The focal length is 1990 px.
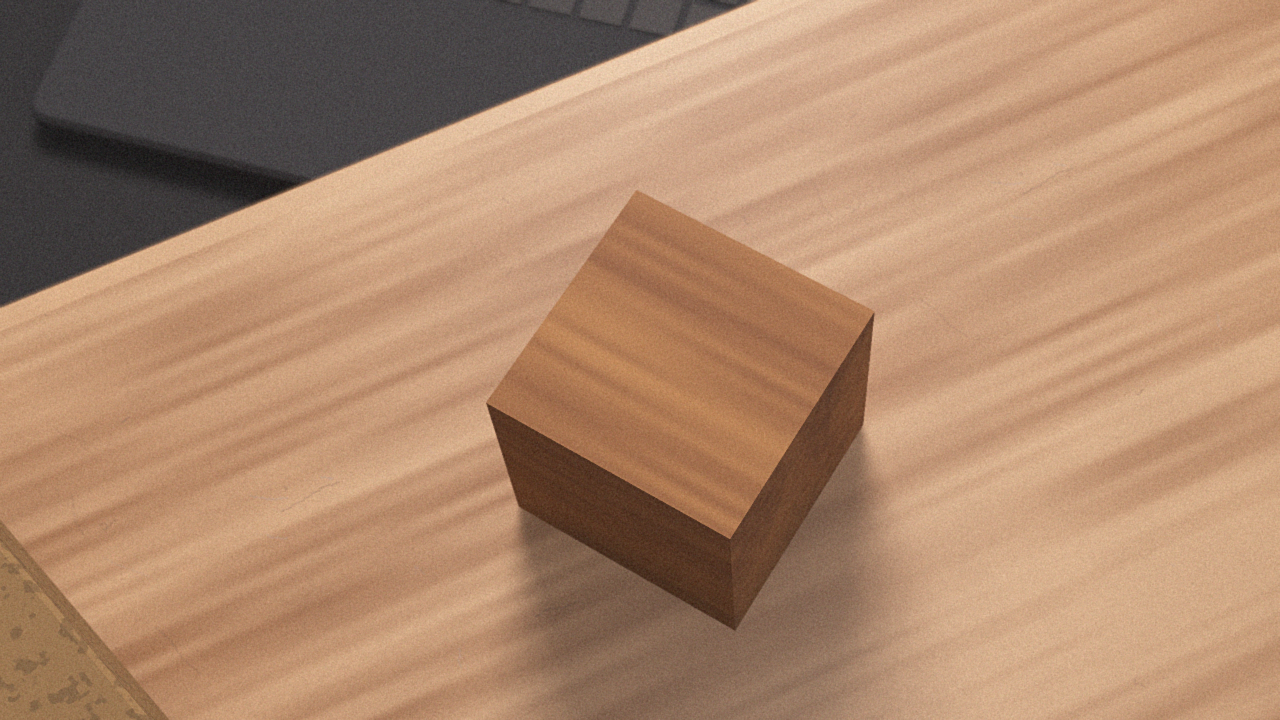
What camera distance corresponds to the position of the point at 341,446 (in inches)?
12.79

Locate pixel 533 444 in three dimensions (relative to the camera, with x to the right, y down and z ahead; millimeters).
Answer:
(-15, 12, 286)

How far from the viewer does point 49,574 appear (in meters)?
0.318

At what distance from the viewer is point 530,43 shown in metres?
0.717

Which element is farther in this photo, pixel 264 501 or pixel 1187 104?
pixel 1187 104

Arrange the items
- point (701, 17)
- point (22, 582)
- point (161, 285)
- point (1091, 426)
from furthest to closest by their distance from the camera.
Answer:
point (701, 17) → point (161, 285) → point (1091, 426) → point (22, 582)

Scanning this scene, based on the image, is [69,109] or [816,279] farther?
[69,109]

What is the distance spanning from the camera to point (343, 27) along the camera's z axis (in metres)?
0.725

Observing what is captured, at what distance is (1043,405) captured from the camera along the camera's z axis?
320 mm

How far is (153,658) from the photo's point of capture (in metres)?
0.311

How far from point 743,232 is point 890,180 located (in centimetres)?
2.7

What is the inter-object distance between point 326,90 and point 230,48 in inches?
1.63

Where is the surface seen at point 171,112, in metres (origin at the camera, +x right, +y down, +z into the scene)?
(-0.168, -0.089, 0.713)

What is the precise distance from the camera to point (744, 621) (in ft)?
1.010

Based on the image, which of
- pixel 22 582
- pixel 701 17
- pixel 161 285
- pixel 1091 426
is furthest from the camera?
pixel 701 17

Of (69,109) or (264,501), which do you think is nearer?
(264,501)

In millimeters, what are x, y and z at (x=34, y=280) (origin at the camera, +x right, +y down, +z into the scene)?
(-214, -28, 703)

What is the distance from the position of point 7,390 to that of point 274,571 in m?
0.058

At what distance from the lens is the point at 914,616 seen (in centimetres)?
30.7

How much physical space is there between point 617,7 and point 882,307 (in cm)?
41.1

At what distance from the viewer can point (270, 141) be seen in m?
0.705

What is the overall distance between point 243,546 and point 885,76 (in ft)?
0.447

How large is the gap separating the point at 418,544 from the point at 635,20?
1.409 ft
